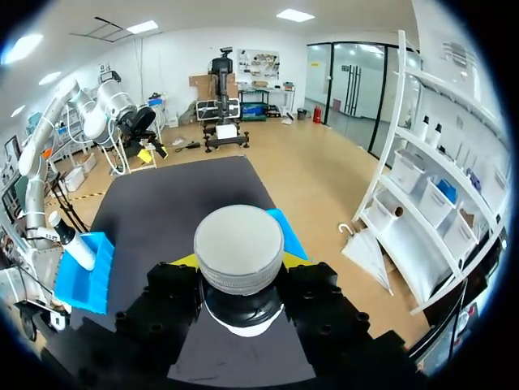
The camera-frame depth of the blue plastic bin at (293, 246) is 37.5 centimetres.
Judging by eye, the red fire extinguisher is 378.8 centimetres from the camera.
